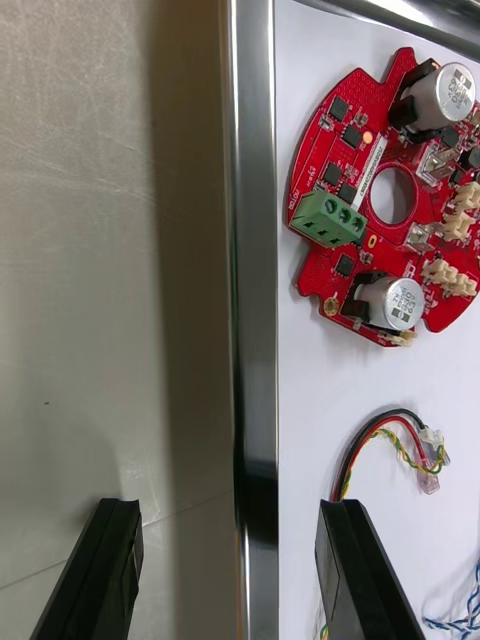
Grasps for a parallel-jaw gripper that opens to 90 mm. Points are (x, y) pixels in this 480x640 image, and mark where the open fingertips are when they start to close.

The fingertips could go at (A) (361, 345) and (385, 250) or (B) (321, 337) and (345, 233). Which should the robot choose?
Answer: A

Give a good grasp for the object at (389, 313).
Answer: [[364, 357], [384, 238]]

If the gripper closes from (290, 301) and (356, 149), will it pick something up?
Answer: Yes

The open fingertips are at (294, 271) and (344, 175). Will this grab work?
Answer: Yes

